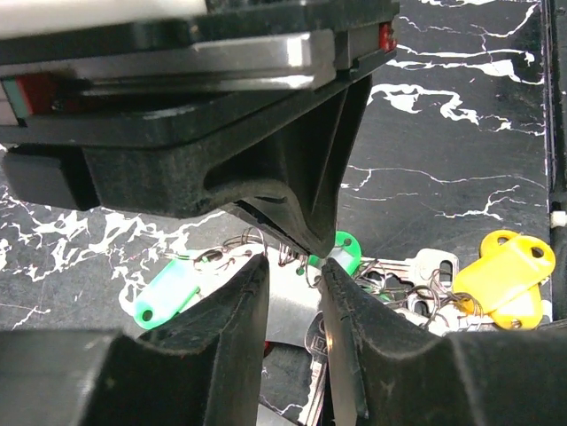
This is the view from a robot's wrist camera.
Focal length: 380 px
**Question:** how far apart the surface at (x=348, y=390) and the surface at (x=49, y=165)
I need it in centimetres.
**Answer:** approximately 6.7 cm

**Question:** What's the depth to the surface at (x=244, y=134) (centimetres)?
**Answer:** approximately 6.7 cm

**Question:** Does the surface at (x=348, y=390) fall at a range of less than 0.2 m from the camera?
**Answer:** yes

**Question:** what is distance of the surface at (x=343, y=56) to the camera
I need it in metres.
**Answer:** approximately 0.085 m

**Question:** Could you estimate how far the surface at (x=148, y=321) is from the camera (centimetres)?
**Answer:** approximately 20.2 cm

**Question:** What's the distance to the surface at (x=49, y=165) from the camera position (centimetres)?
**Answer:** approximately 6.8 cm

